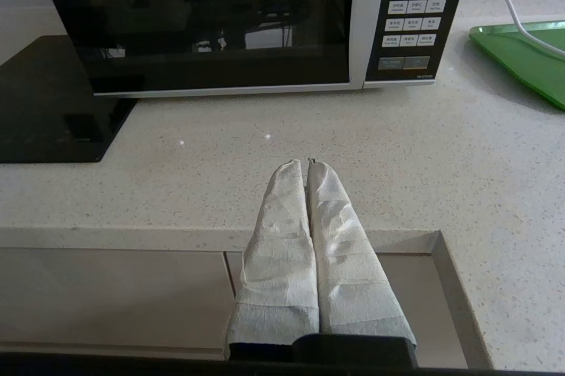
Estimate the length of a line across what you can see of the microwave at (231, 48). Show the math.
Physical span ≈ 49.2 cm
Edges: (75, 48), (443, 48)
Span in pixels = 443 − 75 = 368 px
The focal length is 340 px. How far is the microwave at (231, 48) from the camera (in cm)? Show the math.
Depth = focal length × physical span / span in pixels = 340 × 49.2 / 368 = 45.5 cm
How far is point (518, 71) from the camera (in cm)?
50.4
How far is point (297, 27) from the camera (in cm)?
42.7
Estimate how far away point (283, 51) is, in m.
0.45
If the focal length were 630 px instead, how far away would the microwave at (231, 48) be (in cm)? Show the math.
Depth = focal length × physical span / span in pixels = 630 × 49.2 / 368 = 84.2 cm
